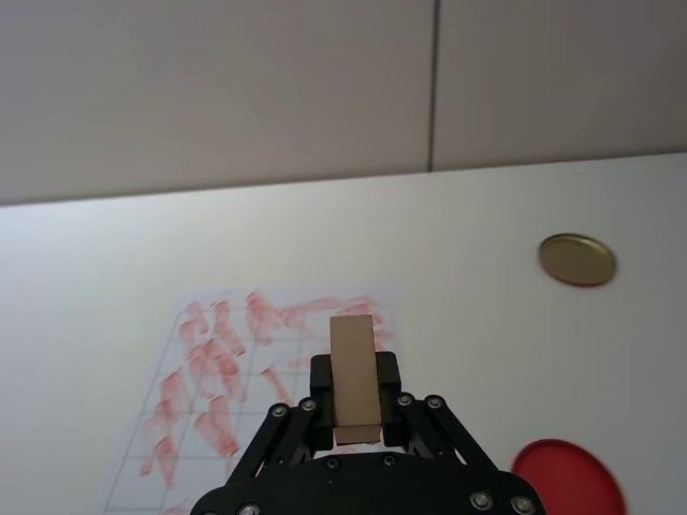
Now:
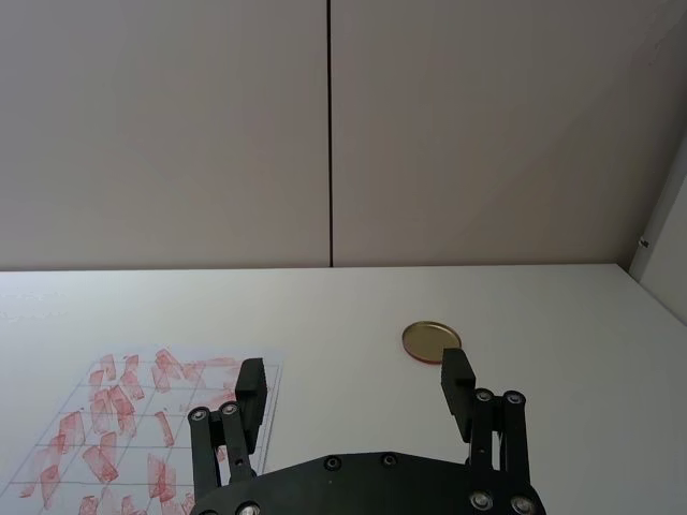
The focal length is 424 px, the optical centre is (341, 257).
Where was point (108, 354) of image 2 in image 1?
[193, 302]
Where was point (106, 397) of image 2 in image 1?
[203, 354]
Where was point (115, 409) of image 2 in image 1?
[216, 368]
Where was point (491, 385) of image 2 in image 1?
[668, 315]
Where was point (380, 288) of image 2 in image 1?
[495, 196]
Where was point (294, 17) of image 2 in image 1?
out of view
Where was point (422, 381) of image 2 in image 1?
[576, 313]
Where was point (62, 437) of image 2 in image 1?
[167, 403]
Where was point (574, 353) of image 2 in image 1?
out of view
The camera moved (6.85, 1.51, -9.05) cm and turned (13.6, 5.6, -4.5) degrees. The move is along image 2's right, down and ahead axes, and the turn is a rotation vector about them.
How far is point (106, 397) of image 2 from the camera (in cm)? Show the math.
Same point in image 1: (203, 354)
Lens distortion: small
Without the rotation = (203, 354) rotated by (-13.6, -5.6, 4.5) degrees = (128, 460)
Parallax in y = 460 - 397 = 63 px
Pixels from centre = 460 - 257 = 203 px
Depth = (focal length · move down - pixels from centre · move ahead) / parallax = (424 · 1.51 - 203 · (-9.05)) / 63 = (640.24 - (-1837.15)) / 63 = 2477.39 / 63 = 39.3 cm
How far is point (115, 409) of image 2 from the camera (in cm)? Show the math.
Same point in image 1: (216, 368)
Lens distortion: small
Without the rotation = (216, 368) rotated by (-13.6, -5.6, 4.5) degrees = (141, 478)
Parallax in y = 478 - 409 = 69 px
Pixels from centre = 478 - 257 = 221 px
Depth = (focal length · move down - pixels from centre · move ahead) / parallax = (424 · 1.51 - 221 · (-9.05)) / 69 = (640.24 - (-2000.05)) / 69 = 2640.29 / 69 = 38.3 cm
